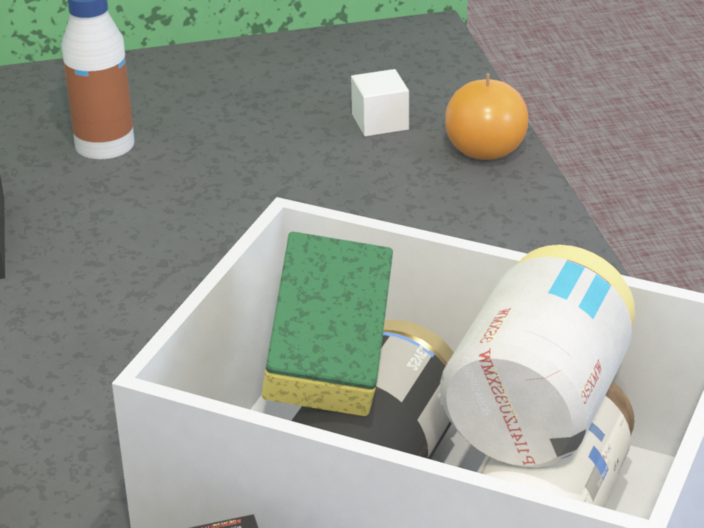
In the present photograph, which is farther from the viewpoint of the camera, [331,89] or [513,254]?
[331,89]

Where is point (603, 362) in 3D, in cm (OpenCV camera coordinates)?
(13.3, 5.2, 87.4)

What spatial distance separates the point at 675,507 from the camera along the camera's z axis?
2.622 feet

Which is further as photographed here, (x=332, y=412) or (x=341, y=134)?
(x=341, y=134)

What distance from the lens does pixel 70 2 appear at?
48.93 inches

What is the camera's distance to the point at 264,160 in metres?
1.298

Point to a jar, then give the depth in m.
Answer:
(540, 357), 0.841 m

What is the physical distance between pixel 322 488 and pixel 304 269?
0.433ft

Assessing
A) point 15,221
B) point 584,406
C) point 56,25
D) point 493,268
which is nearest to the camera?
point 584,406

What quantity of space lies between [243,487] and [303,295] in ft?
0.364

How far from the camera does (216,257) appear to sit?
118.9 cm

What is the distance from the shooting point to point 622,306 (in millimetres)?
904

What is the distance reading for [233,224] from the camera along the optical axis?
4.015ft

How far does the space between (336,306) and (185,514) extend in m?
0.143

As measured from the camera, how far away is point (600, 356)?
87.1 centimetres

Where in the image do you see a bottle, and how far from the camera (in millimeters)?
[97,81], 1266 millimeters

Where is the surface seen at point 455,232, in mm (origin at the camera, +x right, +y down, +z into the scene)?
(76, -23, 1209)

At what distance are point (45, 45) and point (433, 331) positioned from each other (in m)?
0.571

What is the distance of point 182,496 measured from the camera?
90.7 cm
